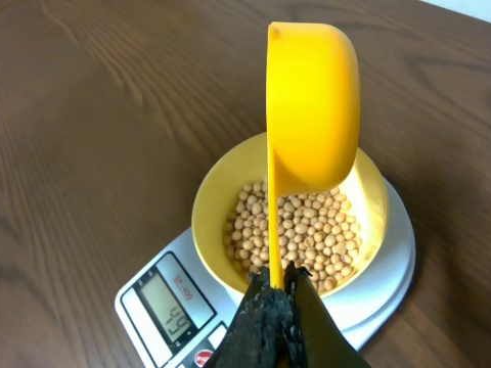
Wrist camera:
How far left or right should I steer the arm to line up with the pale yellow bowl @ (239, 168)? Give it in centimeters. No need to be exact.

Left by 2 cm

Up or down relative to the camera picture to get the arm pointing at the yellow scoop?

Up

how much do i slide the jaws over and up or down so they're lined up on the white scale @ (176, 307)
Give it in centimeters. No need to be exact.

Left by 7 cm and down by 11 cm

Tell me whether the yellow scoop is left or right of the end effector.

Right

